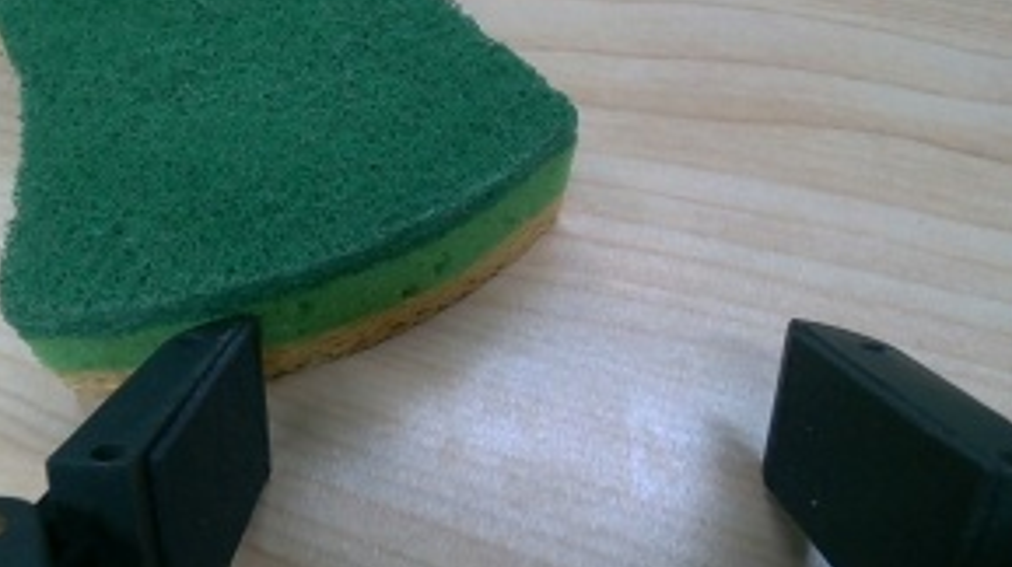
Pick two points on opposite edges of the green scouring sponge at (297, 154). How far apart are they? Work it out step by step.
Real size ≈ 7.3 cm
Edge pixels: (22, 154), (569, 154)
Size in the image = 569 − 22 = 547 px
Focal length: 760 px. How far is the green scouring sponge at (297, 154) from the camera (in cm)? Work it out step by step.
Distance from the camera = focal length × real size / size in the image = 760 × 7.3 / 547 = 10.1 cm
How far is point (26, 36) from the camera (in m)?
0.109
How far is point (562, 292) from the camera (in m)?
0.121
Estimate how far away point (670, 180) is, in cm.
13.2
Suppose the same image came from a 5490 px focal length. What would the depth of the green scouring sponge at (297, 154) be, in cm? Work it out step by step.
Distance from the camera = focal length × real size / size in the image = 5490 × 7.3 / 547 = 73.3 cm
